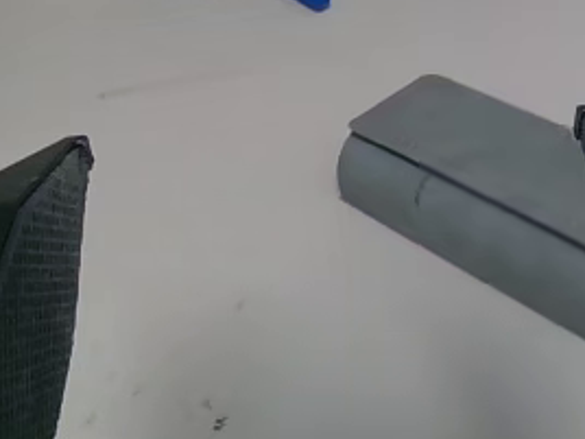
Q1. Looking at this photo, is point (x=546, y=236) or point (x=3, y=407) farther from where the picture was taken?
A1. Point (x=546, y=236).

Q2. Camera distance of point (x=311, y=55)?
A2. 15.2 inches.

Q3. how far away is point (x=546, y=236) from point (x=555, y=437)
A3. 2.3 inches.

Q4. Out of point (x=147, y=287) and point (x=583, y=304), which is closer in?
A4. Point (x=583, y=304).

